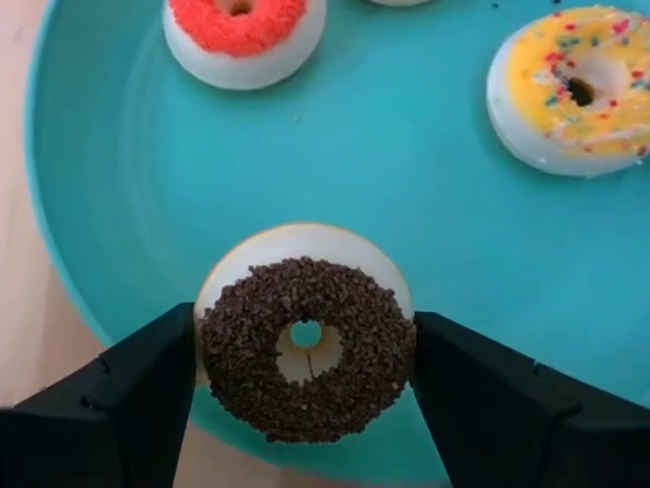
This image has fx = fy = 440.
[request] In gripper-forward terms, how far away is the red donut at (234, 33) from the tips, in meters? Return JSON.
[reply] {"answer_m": 0.039}
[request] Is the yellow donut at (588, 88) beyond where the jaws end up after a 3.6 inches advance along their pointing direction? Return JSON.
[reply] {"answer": false}
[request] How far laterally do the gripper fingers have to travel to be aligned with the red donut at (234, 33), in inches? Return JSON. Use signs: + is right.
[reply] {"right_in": -0.8}
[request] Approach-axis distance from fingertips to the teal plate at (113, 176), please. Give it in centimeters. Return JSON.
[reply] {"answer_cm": 3.7}
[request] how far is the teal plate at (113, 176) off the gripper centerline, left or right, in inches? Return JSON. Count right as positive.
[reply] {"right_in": -2.3}
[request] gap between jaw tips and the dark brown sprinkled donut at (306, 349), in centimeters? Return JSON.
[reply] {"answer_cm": 1.5}
